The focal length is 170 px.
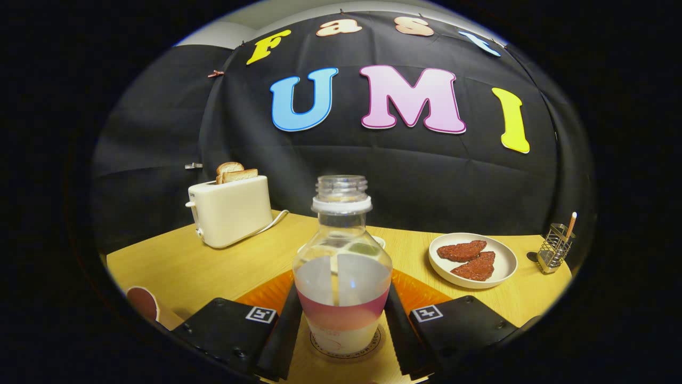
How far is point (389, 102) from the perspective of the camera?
18.18 inches

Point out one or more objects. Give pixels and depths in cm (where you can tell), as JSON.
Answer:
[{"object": "cup", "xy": [142, 301]}, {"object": "round coaster", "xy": [348, 351]}, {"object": "table", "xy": [202, 266]}, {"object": "cream toaster", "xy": [230, 210], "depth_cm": 33.5}, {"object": "white plate", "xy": [503, 266]}, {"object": "orange mat", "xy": [420, 291], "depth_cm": 9.6}]

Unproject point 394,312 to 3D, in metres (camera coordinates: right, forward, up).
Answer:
(0.029, 0.080, -0.078)

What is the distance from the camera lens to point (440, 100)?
0.41 meters

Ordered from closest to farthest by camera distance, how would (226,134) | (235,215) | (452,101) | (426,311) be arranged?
(426,311) < (235,215) < (452,101) < (226,134)

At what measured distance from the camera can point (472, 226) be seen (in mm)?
471

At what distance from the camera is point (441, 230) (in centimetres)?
51.2

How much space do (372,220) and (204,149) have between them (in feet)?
3.34

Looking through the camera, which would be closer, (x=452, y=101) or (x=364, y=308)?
(x=364, y=308)

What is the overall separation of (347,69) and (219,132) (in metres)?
0.78

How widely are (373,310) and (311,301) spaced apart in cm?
3.9

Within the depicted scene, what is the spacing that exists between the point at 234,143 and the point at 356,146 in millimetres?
627

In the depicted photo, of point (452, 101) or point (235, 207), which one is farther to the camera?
point (452, 101)

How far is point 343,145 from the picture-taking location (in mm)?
548

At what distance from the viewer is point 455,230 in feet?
1.63

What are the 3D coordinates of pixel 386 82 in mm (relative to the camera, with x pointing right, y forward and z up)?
(136, 442, 439)

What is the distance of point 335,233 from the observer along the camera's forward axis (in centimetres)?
9.3

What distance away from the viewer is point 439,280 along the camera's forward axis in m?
0.22
